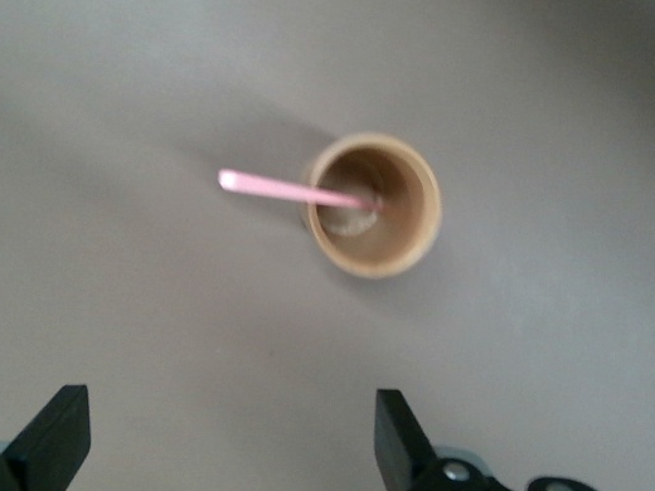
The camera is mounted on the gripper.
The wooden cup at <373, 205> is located 25.1 cm from the end effector's fingertips.
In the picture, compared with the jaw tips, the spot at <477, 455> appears lower.
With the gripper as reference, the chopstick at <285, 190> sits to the right.
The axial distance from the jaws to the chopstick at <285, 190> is 9.3 cm.
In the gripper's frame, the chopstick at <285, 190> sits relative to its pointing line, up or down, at 6.5 cm up.
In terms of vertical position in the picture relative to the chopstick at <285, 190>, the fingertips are further down.
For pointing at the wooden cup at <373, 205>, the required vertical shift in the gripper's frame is up.
